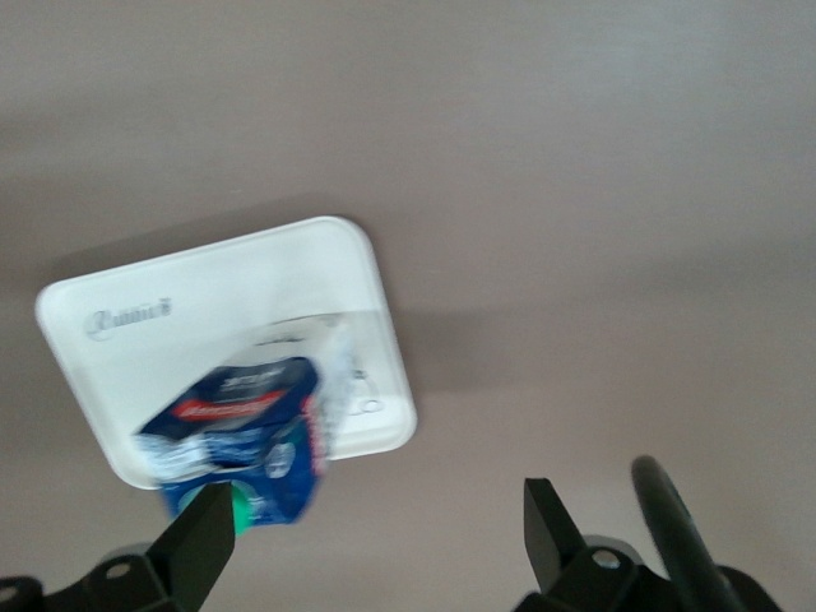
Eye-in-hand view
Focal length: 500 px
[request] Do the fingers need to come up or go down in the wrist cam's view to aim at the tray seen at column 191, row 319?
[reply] up
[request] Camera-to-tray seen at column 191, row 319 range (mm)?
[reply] 427
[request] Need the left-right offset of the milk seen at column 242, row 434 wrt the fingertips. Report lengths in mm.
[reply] left: 75
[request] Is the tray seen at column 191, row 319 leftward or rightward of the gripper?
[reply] left
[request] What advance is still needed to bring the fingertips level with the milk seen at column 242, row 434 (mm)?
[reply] 88
